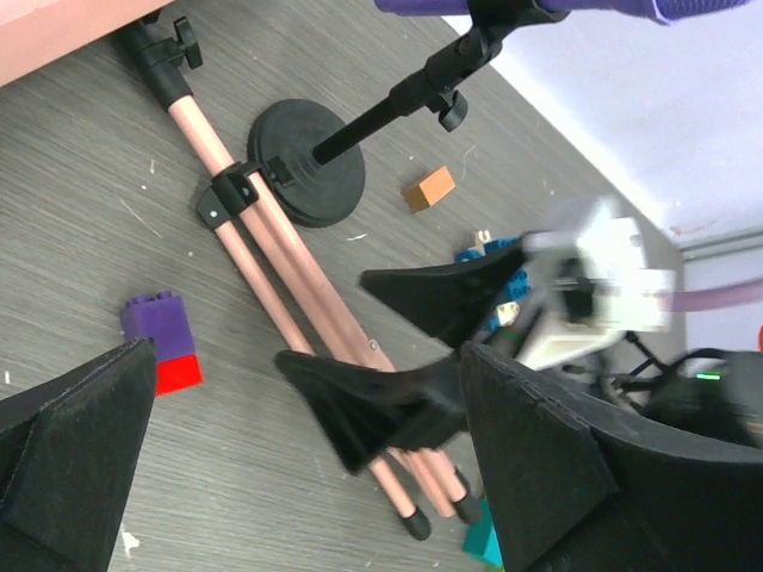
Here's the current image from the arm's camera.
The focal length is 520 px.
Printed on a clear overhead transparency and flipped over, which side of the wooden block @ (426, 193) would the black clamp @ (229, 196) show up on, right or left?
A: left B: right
B: right
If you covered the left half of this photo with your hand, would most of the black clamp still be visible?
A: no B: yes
A: no
